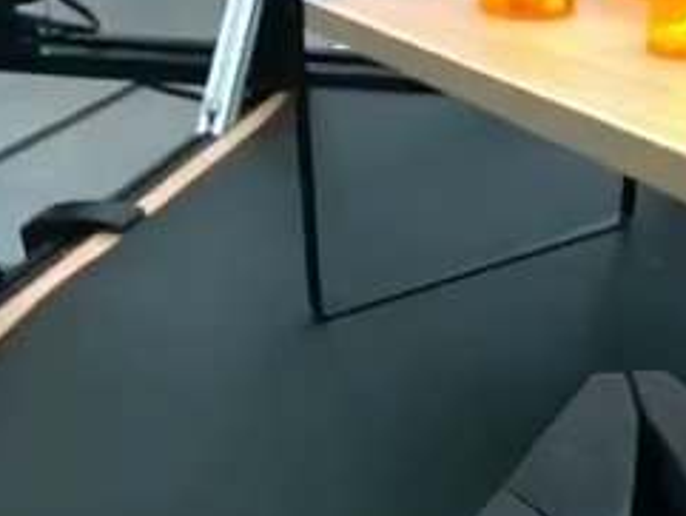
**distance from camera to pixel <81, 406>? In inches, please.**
15.4 inches

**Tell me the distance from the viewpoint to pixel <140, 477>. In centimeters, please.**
34.8 centimeters

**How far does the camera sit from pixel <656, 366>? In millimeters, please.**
386 millimeters

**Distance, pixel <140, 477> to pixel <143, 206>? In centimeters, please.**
25.1 centimeters

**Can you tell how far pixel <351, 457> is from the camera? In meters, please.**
0.349 meters

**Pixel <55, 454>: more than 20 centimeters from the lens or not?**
Yes

